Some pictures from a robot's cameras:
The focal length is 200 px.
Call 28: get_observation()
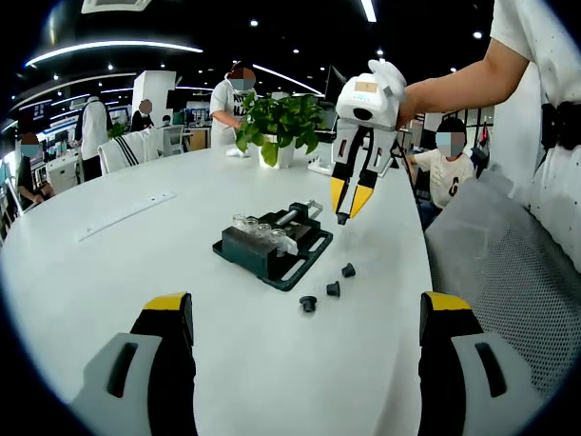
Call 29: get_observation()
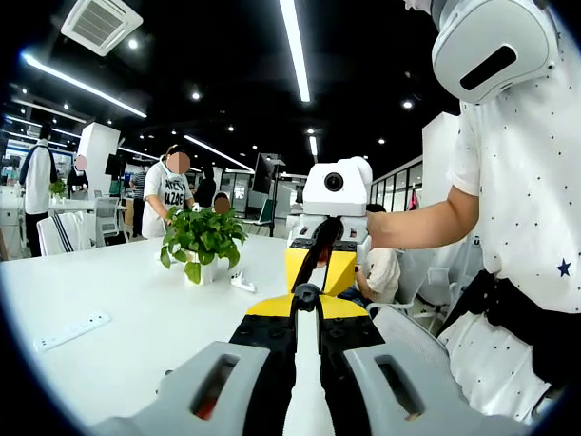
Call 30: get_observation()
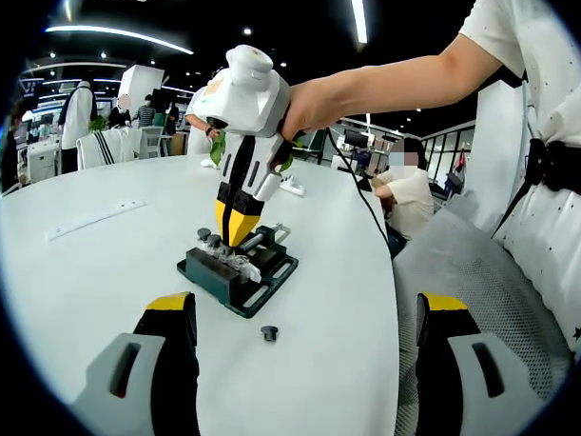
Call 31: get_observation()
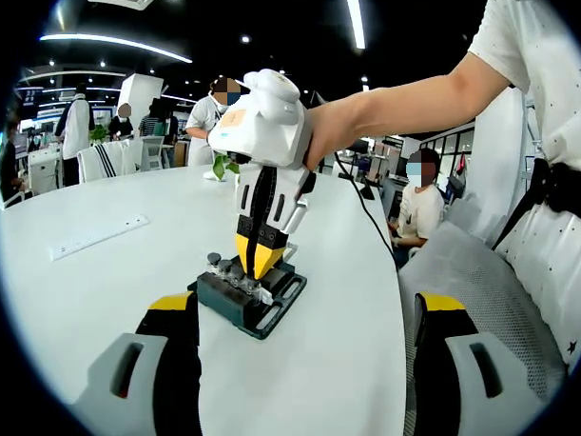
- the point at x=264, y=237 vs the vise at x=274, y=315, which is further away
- the vise at x=274, y=315
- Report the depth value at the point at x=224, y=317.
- 9.1 in
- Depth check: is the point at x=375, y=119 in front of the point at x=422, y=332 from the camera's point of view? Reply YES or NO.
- NO
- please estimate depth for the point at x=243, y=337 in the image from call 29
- 2.8 in
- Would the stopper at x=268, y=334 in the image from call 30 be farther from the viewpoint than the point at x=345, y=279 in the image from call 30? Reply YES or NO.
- NO
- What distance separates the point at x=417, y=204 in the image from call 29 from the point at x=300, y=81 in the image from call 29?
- 87.7 in
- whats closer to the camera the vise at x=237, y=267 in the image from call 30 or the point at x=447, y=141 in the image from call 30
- the vise at x=237, y=267 in the image from call 30
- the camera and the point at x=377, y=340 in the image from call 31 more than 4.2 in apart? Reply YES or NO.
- YES
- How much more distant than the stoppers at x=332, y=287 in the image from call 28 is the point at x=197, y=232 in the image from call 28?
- 4.0 in
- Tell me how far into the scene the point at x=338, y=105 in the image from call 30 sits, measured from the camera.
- 7.3 in
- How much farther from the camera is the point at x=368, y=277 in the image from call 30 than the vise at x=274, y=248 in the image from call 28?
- 4.0 in
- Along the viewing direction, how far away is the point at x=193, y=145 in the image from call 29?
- 190.0 in
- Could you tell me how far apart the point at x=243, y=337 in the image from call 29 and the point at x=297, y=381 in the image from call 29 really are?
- 14.1 in
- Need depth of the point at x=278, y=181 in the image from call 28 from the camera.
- 24.3 in
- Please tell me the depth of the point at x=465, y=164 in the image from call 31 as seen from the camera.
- 70.6 in
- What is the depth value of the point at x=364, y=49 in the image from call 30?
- 88.6 in
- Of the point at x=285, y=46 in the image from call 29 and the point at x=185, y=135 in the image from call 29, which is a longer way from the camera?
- the point at x=185, y=135 in the image from call 29
